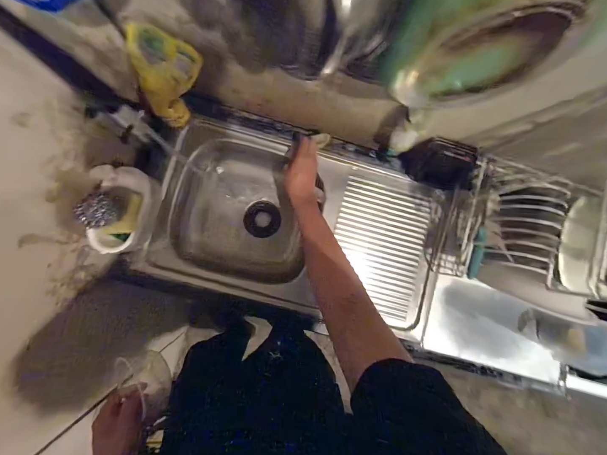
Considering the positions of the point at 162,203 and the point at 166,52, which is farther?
the point at 162,203

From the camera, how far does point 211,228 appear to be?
744 mm

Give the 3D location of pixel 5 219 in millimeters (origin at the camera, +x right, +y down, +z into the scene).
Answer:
(-500, -14, 441)

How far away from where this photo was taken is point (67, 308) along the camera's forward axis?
1.977 feet

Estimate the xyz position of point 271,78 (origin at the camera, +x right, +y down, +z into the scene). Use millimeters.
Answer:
(-78, -366, 650)

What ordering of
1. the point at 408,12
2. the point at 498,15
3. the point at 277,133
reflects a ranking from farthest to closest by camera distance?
1. the point at 277,133
2. the point at 408,12
3. the point at 498,15

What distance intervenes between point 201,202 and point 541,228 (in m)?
0.888

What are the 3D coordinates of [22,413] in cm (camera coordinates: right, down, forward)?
(-60.9, 40.4, 57.2)

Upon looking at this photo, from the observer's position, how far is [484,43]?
0.856 ft

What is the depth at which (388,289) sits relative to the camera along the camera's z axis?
764mm

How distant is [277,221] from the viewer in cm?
78.9

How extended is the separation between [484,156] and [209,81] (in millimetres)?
675

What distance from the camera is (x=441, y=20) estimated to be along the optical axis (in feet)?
0.784

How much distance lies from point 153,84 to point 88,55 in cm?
11.5

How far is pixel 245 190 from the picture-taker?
0.778 metres

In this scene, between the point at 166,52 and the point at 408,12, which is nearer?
the point at 408,12

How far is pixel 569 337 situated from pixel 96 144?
3.853 ft

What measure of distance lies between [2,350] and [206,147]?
23.78 inches

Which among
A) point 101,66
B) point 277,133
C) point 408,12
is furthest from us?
point 277,133

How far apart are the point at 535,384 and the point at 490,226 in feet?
1.475

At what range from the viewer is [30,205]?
463 millimetres

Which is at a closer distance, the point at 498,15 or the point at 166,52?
the point at 498,15

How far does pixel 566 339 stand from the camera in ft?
2.183
